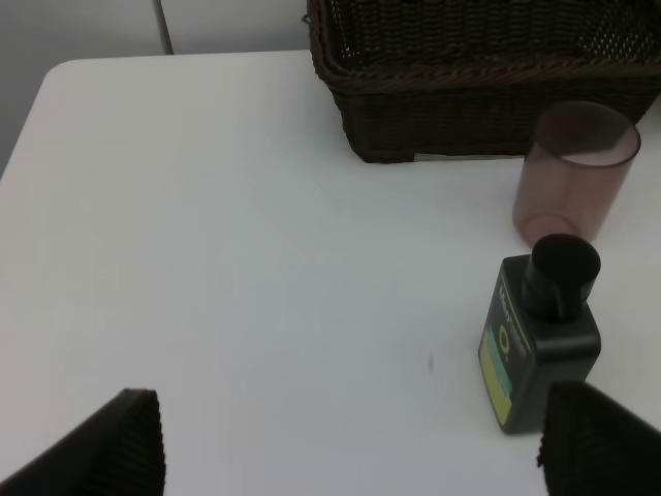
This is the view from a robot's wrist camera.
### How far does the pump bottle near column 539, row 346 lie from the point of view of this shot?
approximately 12.3 in

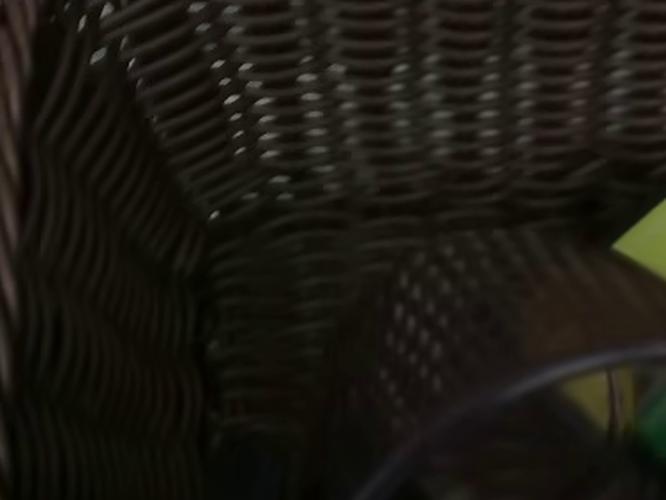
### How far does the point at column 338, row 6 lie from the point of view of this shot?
approximately 8.7 in

